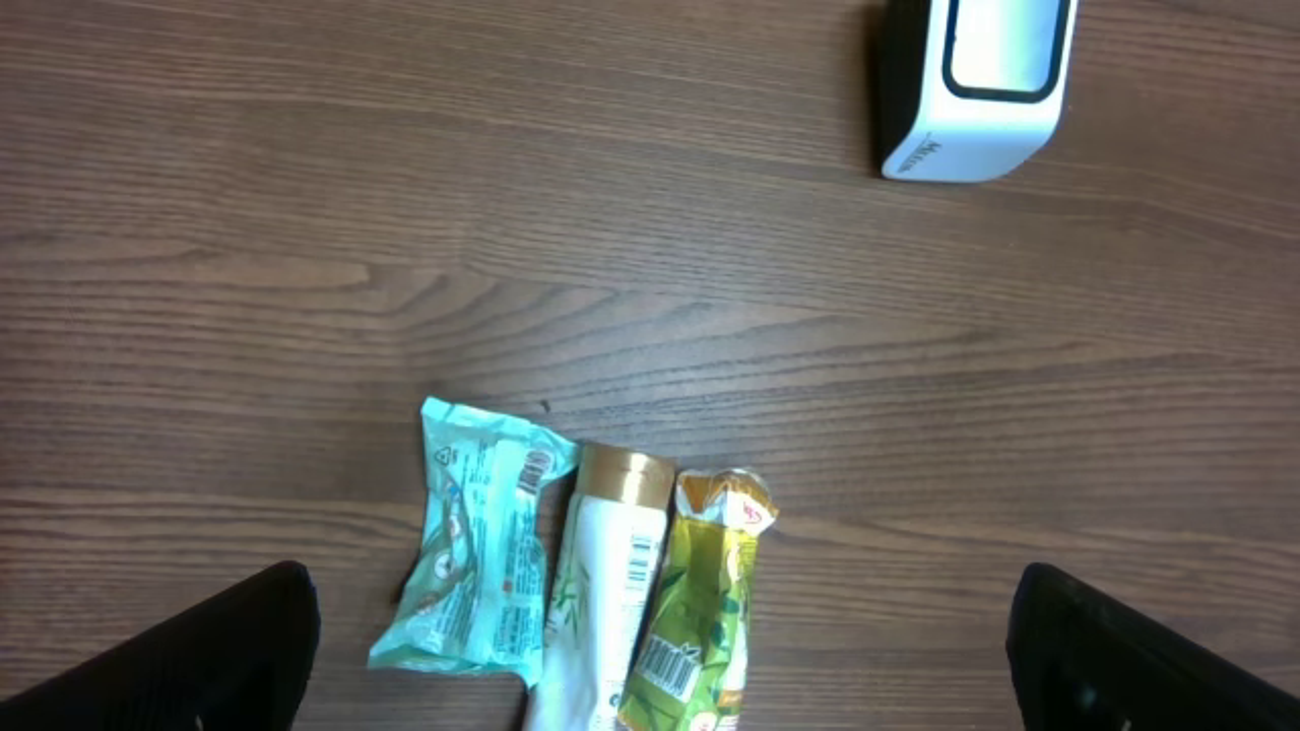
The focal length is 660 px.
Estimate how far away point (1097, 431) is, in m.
0.420
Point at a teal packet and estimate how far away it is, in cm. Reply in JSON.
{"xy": [472, 608], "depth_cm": 30.5}
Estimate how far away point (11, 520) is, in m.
0.302
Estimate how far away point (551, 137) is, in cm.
37.1
